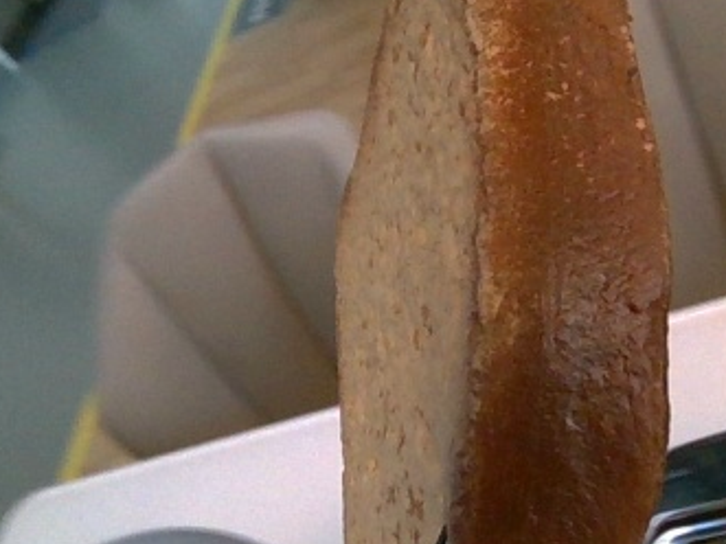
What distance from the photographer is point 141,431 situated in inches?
41.80

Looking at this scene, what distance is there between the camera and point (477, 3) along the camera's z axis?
90 millimetres

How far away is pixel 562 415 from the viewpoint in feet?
0.253

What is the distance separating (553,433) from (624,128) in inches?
1.21

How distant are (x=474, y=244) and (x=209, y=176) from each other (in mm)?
962

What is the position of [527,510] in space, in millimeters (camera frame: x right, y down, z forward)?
(15, 22, 77)

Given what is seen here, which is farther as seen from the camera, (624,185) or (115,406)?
(115,406)

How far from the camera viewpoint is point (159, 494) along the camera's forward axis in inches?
36.40

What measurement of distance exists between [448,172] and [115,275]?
1017 mm

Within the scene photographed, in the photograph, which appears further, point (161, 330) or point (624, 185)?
point (161, 330)

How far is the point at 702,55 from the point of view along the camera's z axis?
778 mm

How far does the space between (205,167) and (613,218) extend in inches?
38.18

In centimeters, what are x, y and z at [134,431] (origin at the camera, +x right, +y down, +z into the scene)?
(-27.2, 19.2, 106.1)

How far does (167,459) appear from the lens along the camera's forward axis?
95.4cm

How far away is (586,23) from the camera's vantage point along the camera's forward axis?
0.294 ft

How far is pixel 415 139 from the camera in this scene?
4.28 inches

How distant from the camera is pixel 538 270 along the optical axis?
79 mm

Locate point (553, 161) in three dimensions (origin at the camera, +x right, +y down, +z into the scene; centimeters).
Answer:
(1.8, -1.0, 8.2)

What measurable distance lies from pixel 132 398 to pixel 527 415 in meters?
1.028

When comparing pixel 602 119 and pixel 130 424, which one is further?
pixel 130 424
